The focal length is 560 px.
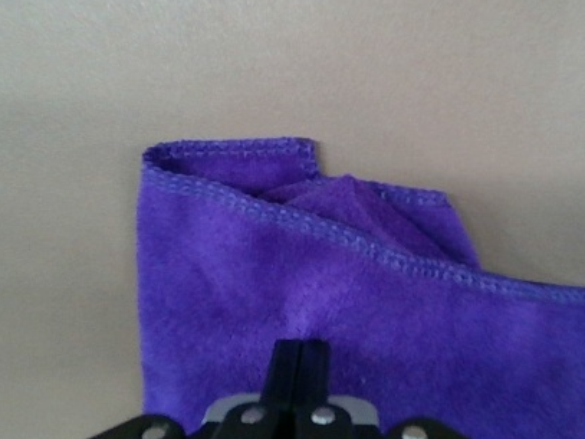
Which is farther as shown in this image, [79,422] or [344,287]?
[79,422]

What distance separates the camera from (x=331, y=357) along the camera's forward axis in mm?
169

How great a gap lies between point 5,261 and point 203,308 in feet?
0.285

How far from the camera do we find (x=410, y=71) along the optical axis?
180 mm

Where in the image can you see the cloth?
[395,314]

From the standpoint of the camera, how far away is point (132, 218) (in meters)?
0.205

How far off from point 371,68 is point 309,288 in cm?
7.5

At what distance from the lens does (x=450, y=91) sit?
179mm

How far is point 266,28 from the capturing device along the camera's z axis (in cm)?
18.3

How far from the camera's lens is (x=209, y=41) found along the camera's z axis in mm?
187

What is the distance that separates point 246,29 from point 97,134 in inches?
2.55

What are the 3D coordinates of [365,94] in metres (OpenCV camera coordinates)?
(0.025, -0.042, 0.184)

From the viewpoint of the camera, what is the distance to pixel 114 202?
205 mm

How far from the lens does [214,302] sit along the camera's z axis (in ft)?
0.589

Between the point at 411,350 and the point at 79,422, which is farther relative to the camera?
the point at 79,422

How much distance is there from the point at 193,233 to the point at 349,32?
0.083 m

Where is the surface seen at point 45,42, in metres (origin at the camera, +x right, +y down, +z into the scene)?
(-0.086, -0.062, 0.196)
